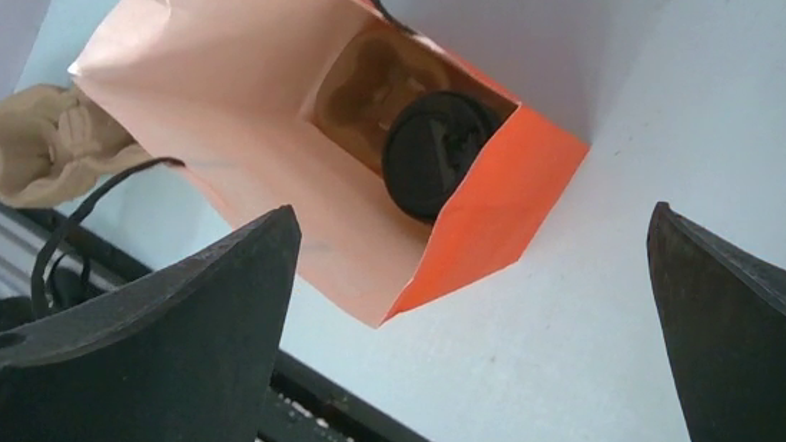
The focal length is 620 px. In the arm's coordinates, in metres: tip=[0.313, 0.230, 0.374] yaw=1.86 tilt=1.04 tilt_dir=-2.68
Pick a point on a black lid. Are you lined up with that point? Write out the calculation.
Black lid: at (444, 126)
Where the gripper would land, going straight down: (600, 224)
Error right in the image ≈ -0.087 m
Error up in the image ≈ 0.064 m
Image right, in the arm's axes = (cos(yaw), sin(yaw)) = (cos(1.86), sin(1.86)) = (-0.285, 0.958)
Image up, in the arm's axes = (-sin(yaw), cos(yaw)) = (-0.958, -0.285)
Move = error right × image right + error up × image up = -0.087 × (-0.285, 0.958) + 0.064 × (-0.958, -0.285) = (-0.037, -0.102) m
Goal = tip + move = (0.313, 0.230) + (-0.037, -0.102) = (0.276, 0.128) m
Length of the move = √((-0.037)² + (-0.102)²) = 0.109 m
Lined up (within 0.02 m)? 0.109 ≥ 0.02, so no
